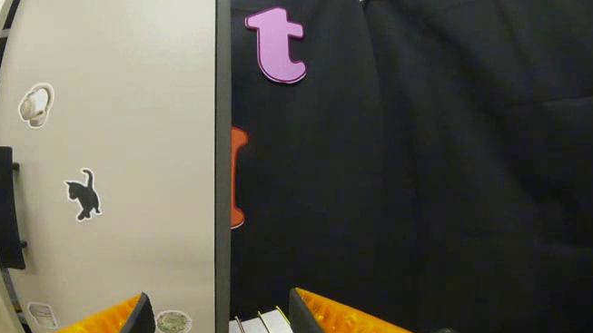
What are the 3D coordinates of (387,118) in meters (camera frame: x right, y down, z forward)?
(0.352, -0.197, 1.043)

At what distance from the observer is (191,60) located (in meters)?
0.281

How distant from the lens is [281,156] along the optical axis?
0.920m

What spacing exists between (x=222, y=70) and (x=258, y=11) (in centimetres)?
80.2

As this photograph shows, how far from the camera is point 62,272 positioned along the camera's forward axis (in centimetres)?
22.8

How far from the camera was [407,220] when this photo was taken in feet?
3.083

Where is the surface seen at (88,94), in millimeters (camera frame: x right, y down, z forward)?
(-214, -88, 236)

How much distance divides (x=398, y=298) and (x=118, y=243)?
97.7 centimetres

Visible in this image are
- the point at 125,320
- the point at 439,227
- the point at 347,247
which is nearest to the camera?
the point at 125,320

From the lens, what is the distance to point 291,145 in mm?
938

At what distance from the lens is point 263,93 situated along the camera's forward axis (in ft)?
2.981

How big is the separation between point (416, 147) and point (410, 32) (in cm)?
48.5

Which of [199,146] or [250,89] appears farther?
[250,89]

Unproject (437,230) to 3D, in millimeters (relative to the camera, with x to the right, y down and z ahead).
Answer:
(470, 229, 838)

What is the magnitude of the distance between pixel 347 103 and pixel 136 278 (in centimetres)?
95.2

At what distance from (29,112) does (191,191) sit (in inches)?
8.48

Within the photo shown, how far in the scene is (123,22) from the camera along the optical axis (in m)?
0.247

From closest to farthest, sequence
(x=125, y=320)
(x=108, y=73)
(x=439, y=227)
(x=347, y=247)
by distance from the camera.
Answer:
(x=125, y=320) → (x=108, y=73) → (x=439, y=227) → (x=347, y=247)

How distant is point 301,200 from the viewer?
950 mm

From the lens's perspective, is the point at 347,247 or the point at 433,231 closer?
the point at 433,231

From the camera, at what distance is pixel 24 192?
0.207 metres

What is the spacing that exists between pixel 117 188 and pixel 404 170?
0.912m

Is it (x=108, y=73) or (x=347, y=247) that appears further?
(x=347, y=247)
